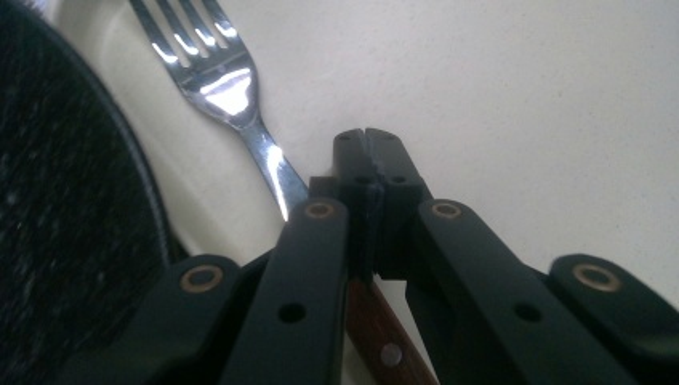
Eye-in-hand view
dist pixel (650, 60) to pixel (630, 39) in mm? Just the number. 11
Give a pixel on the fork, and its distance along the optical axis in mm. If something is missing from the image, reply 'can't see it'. (233, 97), 109 millimetres
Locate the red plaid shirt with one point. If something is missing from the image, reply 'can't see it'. can't see it
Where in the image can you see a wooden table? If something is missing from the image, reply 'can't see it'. can't see it
